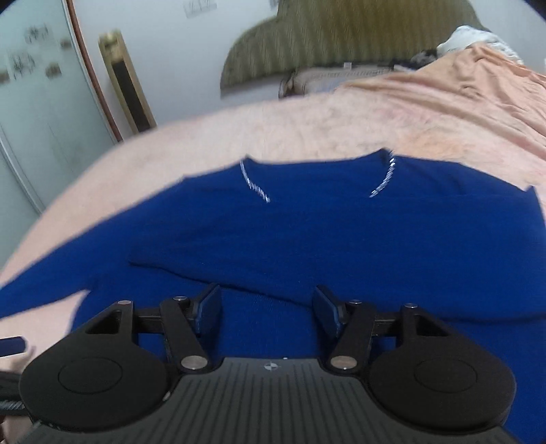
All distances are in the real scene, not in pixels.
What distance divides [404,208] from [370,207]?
0.032 m

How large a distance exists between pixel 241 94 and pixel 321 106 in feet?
3.193

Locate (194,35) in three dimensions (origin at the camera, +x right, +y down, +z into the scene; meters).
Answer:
(-0.419, -1.055, 1.028)

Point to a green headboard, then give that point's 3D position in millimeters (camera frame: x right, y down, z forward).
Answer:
[340,43], at (374, -1008, 1066)

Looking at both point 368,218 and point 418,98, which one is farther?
point 418,98

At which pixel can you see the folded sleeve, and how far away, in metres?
(238,273), 0.194 metres

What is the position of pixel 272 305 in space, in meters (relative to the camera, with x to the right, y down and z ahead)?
(0.000, 0.052, 0.171)

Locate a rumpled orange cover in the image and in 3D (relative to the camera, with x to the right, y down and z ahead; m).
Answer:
[460,95], at (0.398, -0.284, 0.364)

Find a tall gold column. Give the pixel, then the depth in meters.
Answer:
(124, 81), 0.938 meters

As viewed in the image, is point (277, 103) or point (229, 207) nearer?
point (229, 207)

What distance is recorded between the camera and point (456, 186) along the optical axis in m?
0.203

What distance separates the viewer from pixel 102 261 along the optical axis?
25.1 centimetres

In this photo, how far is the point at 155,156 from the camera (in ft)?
1.615

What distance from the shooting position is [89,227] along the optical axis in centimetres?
33.2

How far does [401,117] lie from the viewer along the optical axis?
1.204ft

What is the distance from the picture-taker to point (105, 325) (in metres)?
0.072

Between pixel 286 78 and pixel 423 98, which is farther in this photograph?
pixel 286 78

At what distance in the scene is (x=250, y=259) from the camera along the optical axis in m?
0.204

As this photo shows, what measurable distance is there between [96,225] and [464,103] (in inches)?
26.46

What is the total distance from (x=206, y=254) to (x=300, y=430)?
19.3 centimetres

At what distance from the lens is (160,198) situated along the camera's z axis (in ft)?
1.059
